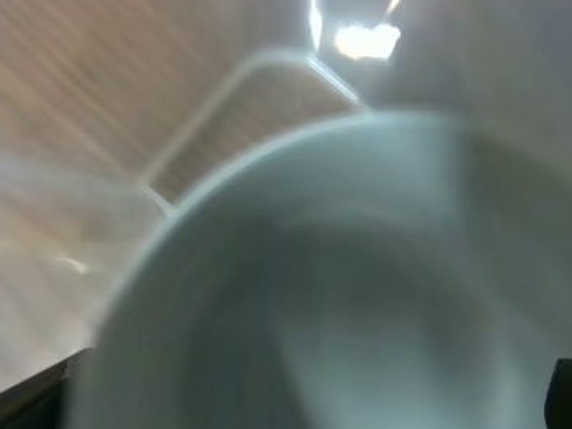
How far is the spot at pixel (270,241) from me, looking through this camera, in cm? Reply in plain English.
Measured from the camera, the spot at pixel (270,241) is 15 centimetres away.
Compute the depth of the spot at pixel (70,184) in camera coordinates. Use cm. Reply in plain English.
The z-distance from the camera to the spot at pixel (70,184) is 17 centimetres.
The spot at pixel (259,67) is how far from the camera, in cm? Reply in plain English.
Along the camera's viewing axis, the spot at pixel (259,67) is 18 centimetres out.
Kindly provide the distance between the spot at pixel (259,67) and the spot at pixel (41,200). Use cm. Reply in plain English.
Measured point to point, the spot at pixel (259,67) and the spot at pixel (41,200) are 9 centimetres apart.
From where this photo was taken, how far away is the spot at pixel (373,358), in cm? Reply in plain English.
The camera sees the spot at pixel (373,358) at a depth of 15 centimetres.
